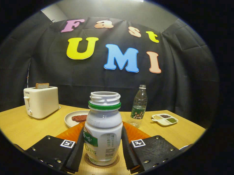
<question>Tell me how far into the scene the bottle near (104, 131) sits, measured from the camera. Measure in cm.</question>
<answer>8.3 centimeters</answer>
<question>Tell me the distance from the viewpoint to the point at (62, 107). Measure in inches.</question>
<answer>16.6 inches</answer>
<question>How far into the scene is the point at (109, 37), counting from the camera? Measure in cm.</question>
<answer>66.1 centimeters</answer>
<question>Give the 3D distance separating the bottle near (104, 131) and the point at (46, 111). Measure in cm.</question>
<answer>35.2 centimeters</answer>
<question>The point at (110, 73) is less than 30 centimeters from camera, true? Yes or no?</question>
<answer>no</answer>
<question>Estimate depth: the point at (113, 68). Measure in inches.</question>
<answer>26.4 inches</answer>
